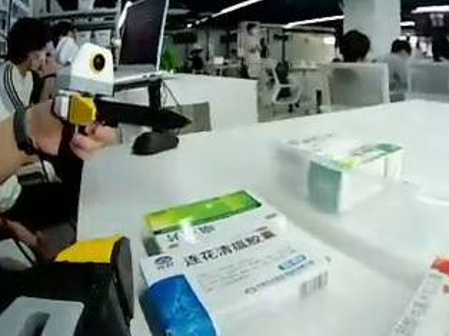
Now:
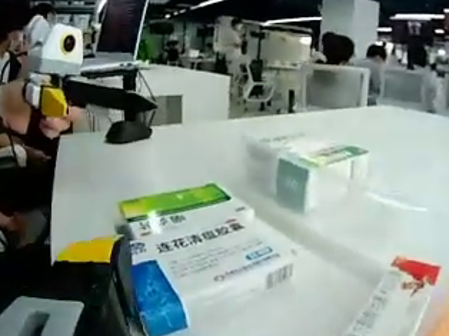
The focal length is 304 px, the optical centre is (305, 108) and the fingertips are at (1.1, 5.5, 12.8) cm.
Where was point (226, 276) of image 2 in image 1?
[258, 288]
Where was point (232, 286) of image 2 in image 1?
[264, 299]
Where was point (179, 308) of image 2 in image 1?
[208, 323]
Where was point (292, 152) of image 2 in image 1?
[322, 154]
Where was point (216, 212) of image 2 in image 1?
[247, 220]
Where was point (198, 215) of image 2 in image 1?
[227, 224]
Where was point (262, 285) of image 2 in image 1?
[295, 295]
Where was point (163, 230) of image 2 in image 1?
[191, 242]
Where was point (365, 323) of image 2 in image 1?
[405, 332]
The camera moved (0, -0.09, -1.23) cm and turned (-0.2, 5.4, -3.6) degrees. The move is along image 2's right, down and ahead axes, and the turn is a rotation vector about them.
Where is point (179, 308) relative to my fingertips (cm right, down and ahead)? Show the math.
In image 1: (208, 323)
Lens distortion: too large to triangulate
Depth by eye ≈ 14.6 cm
Right of the camera ≈ -7.8 cm
Down from the camera ≈ 12.4 cm
From the fingertips = (right, down, depth) − fingertips = (-7.8, 12.4, 14.6) − (1.1, 5.5, 12.8) = (-8.9, 6.9, 1.8) cm
Between the fingers? no
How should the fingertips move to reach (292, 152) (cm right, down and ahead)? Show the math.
In image 1: (322, 154)
Lens distortion: small
With the camera's turn undone = (322, 154) rotated by (0.2, -5.4, 3.6) degrees = (290, 153)
Shift in x = 290 − 292 = -2 px, too small to triangulate
Depth by eye ≈ 37.6 cm
Right of the camera = (x − centre x) × depth / focal length = (292 − 305) × 37.6 / 304 = -1.6 cm
Down from the camera = (y − centre y) × depth / focal length = (152 − 108) × 37.6 / 304 = 5.4 cm
From the fingertips = (right, down, depth) − fingertips = (-1.6, 5.4, 37.6) − (1.1, 5.5, 12.8) = (-2.7, -0.1, 24.8) cm
Between the fingers? no
